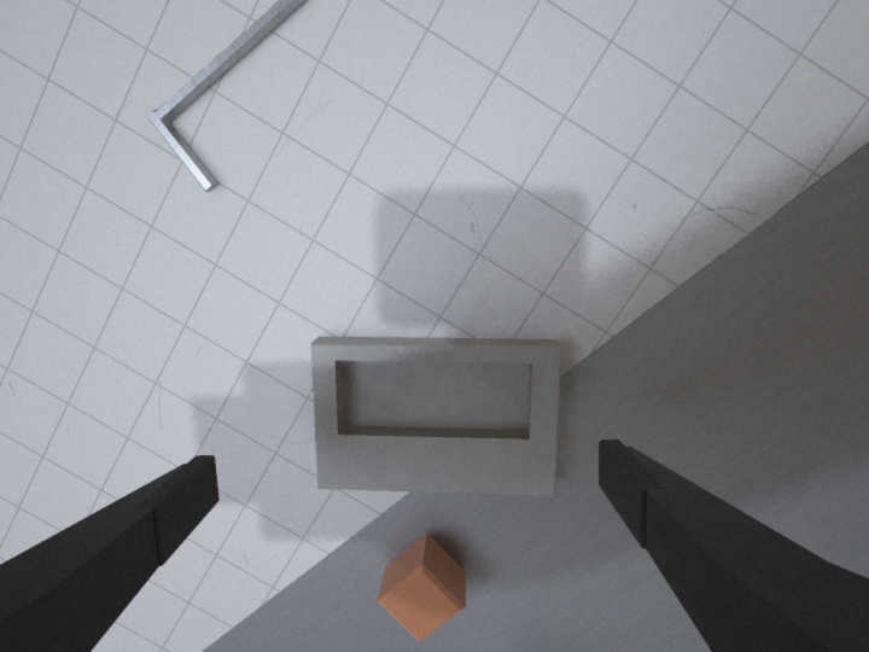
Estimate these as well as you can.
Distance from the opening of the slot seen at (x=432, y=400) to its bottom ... 0.8 cm
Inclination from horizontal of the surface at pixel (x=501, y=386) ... 0 deg
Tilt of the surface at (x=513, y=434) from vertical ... 5 deg
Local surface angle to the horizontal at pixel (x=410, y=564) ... 90 deg
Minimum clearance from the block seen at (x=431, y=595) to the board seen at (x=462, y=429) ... 2.0 cm
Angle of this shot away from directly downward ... 12 deg
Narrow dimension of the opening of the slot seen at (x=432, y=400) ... 2.4 cm
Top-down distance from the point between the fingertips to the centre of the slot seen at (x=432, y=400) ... 0.9 cm
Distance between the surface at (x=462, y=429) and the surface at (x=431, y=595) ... 5.3 cm
